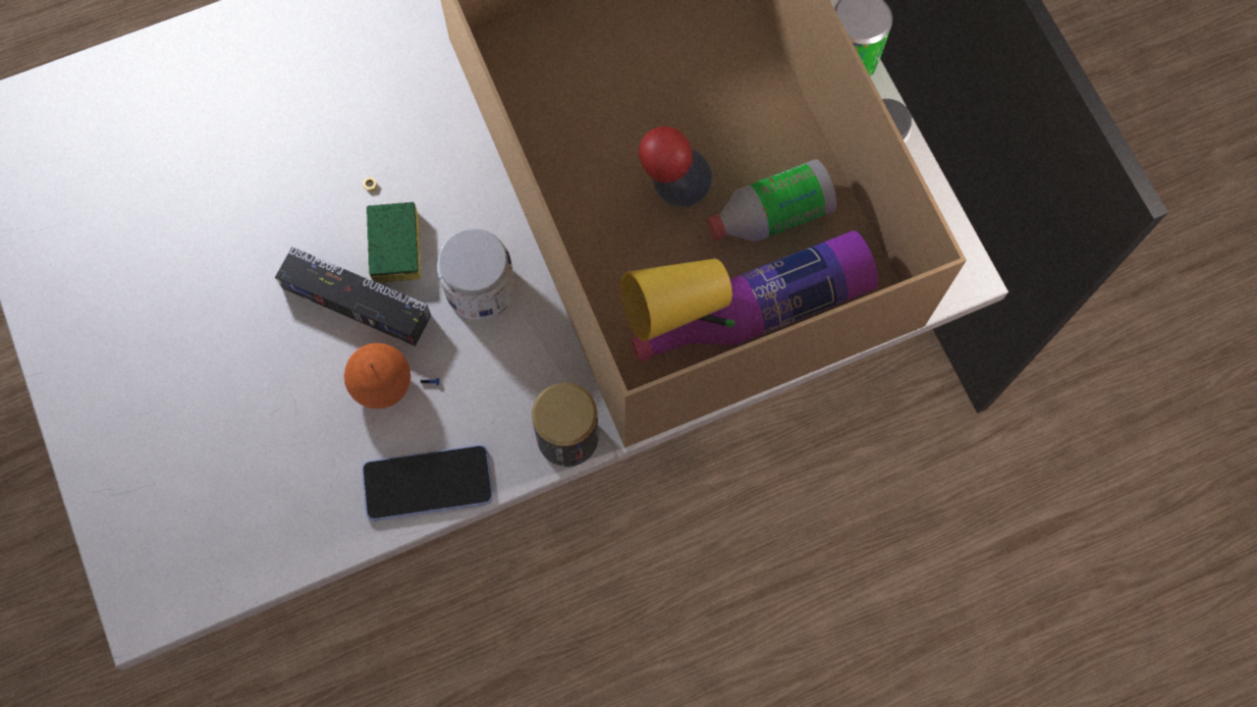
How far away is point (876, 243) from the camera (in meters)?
1.763

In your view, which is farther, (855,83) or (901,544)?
(901,544)

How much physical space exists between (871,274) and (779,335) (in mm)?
239

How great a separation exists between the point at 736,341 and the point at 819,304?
0.359 feet

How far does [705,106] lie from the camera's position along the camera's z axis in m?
1.820

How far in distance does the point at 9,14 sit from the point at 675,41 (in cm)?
155.5

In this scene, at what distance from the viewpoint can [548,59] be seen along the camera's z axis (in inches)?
72.43

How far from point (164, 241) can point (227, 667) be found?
35.09 inches

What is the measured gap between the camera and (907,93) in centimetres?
222.5

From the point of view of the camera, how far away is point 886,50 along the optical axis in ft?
7.350

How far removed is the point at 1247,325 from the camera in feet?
8.352

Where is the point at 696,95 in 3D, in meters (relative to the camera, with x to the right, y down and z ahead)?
(0.088, -0.334, 1.825)

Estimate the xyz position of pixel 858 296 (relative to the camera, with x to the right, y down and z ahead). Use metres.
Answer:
(0.285, -0.071, 1.741)

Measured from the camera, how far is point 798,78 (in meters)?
1.820

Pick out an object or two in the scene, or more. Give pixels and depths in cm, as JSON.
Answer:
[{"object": "can", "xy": [566, 424], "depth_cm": 157.9}, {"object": "sponge", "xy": [393, 242], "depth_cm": 173.0}]

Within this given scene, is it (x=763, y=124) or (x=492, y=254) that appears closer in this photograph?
(x=492, y=254)

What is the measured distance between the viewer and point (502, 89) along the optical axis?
182.6 centimetres

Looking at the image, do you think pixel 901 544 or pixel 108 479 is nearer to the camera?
pixel 108 479
